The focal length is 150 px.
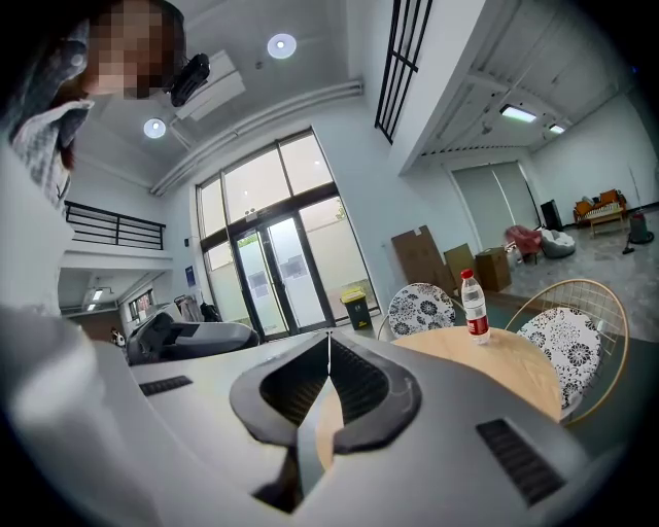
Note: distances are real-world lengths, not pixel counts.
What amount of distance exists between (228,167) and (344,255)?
3700 millimetres

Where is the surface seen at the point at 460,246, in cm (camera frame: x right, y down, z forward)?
(231.5, -21.8, 226.9)

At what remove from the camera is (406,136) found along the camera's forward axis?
176.5 cm

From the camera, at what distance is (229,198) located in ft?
10.62

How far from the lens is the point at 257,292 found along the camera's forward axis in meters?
3.05

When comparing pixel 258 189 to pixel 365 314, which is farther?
pixel 258 189

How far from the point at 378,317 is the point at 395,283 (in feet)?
2.17

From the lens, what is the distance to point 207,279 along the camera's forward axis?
3.18 meters

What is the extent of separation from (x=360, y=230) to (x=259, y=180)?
2535 mm

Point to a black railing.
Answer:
(113,229)

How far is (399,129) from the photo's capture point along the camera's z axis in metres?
1.82

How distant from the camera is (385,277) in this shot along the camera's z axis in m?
2.47

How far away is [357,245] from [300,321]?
6.104 ft

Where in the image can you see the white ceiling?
[331, 71]

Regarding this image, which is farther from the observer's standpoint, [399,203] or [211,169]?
[211,169]

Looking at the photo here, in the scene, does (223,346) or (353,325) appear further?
(353,325)

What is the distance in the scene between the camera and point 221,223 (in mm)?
3221

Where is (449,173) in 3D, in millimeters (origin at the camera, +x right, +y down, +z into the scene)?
(2326, -1659, 2355)

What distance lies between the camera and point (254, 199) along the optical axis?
3.14m
